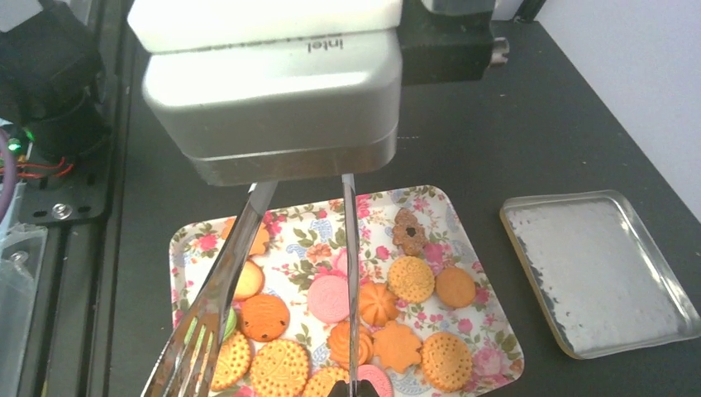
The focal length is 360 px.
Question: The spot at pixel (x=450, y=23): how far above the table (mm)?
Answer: 308 millimetres

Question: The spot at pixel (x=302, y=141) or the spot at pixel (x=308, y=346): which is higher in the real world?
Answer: the spot at pixel (x=302, y=141)

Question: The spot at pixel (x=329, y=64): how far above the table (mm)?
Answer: 304 millimetres

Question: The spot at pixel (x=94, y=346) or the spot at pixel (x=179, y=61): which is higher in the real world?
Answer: the spot at pixel (x=179, y=61)

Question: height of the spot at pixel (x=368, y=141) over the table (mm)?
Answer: 291 millimetres

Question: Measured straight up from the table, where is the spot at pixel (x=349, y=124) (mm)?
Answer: 295 millimetres

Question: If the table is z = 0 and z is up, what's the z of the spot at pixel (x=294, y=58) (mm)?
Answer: 303 millimetres

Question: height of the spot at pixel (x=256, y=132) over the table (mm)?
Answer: 291 millimetres

